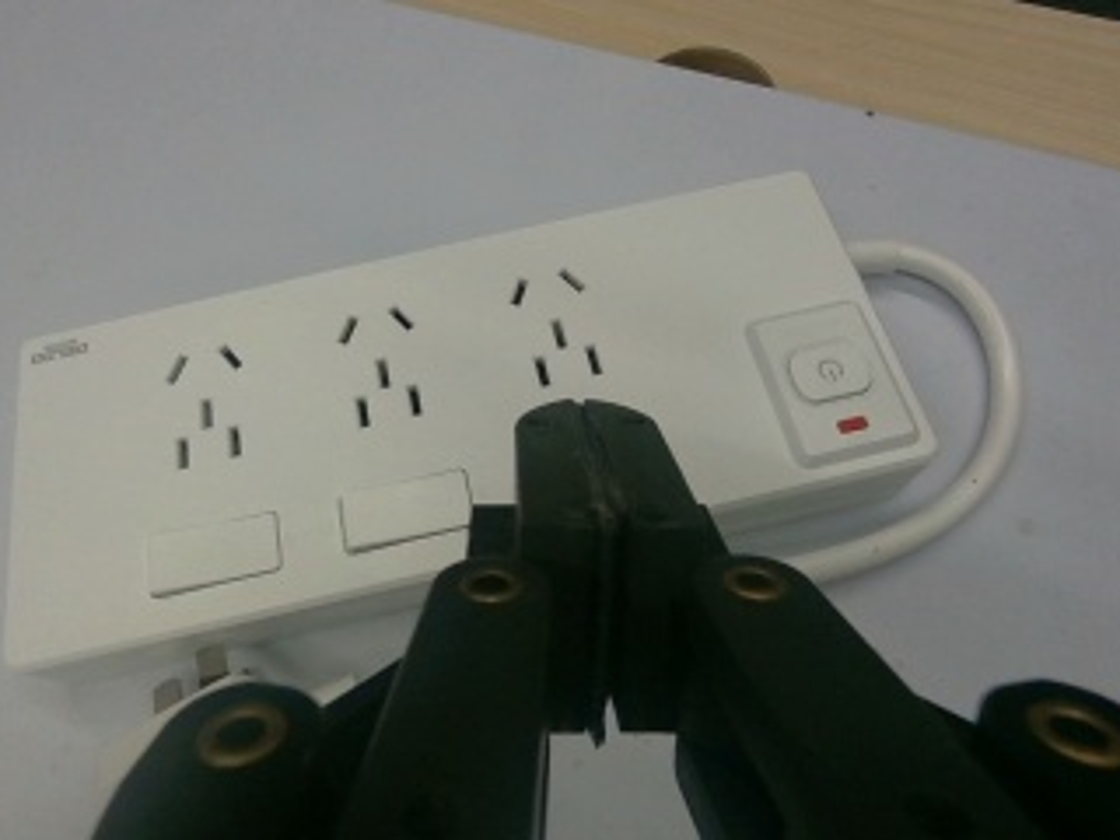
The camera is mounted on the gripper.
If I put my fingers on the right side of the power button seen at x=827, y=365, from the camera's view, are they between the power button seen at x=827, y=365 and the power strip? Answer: no
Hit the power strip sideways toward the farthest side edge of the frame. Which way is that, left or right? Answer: right
